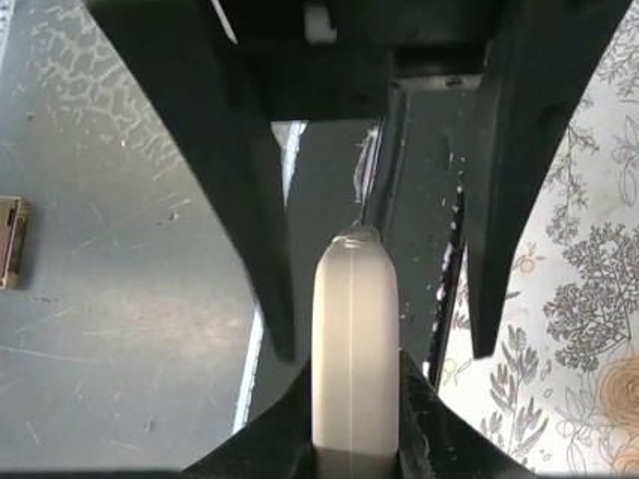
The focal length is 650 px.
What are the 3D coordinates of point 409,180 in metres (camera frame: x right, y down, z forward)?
(0.057, -0.036, 0.406)

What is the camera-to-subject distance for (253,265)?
183 millimetres

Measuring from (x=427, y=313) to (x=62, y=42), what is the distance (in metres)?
0.417

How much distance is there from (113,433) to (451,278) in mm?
284

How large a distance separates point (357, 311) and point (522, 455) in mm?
295

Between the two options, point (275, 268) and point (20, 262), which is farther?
point (20, 262)

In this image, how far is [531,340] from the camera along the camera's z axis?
1.159ft

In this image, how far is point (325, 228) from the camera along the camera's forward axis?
0.427 m

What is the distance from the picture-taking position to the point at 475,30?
0.160m

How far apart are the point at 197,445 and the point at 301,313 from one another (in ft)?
0.401

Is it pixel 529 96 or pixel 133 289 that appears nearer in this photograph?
pixel 529 96

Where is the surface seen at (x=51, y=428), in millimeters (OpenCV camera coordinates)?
(-212, 151, 522)

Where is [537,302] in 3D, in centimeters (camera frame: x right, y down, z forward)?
(12.2, 3.5, 35.5)

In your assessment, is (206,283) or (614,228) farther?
(206,283)

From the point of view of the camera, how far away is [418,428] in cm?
9.4

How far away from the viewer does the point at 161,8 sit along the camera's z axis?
0.422 ft

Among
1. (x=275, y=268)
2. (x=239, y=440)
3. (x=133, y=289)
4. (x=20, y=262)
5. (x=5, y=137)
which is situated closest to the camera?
(x=239, y=440)

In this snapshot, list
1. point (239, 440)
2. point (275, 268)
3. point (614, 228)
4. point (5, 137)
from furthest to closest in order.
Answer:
1. point (5, 137)
2. point (614, 228)
3. point (275, 268)
4. point (239, 440)

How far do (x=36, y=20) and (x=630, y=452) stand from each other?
1.960 ft

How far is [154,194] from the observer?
1.671 ft

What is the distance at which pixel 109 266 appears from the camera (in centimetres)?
52.1

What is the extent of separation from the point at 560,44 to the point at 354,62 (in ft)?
0.197

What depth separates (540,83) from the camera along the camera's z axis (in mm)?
143
